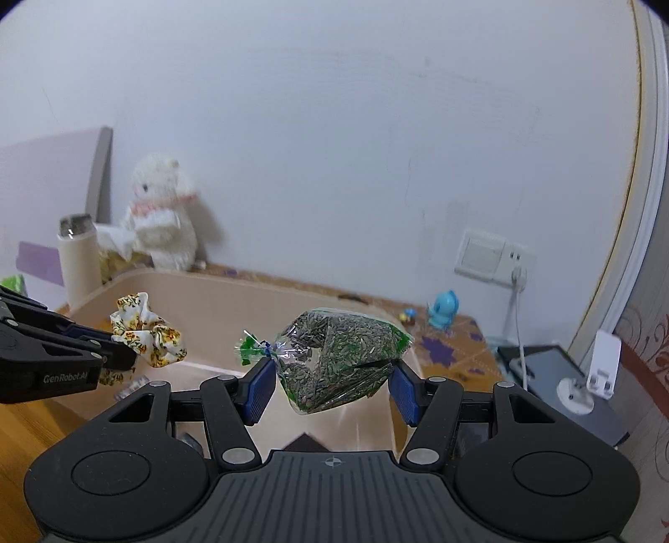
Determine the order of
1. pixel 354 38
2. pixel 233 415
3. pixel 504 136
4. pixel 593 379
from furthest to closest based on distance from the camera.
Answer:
pixel 504 136
pixel 354 38
pixel 593 379
pixel 233 415

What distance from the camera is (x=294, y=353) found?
0.131 meters

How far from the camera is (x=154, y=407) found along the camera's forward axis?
0.071 meters

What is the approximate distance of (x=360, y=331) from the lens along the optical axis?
0.135m

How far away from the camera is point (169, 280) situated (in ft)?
1.015

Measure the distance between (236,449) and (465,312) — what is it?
64.0 centimetres

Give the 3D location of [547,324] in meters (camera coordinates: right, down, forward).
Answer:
(0.512, 0.074, 0.613)

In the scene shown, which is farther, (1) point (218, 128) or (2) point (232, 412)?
(1) point (218, 128)

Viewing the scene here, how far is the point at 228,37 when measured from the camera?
0.426 meters

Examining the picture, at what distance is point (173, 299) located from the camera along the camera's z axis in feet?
1.045

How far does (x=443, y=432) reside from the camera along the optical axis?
2.61 inches

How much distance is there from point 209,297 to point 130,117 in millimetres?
536

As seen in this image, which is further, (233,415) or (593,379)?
(593,379)

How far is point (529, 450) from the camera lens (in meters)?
0.052

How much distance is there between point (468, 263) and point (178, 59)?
28.63 inches

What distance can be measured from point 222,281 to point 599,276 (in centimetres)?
79.0

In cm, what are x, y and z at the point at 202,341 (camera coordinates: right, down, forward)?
(-15.2, 5.7, 34.1)
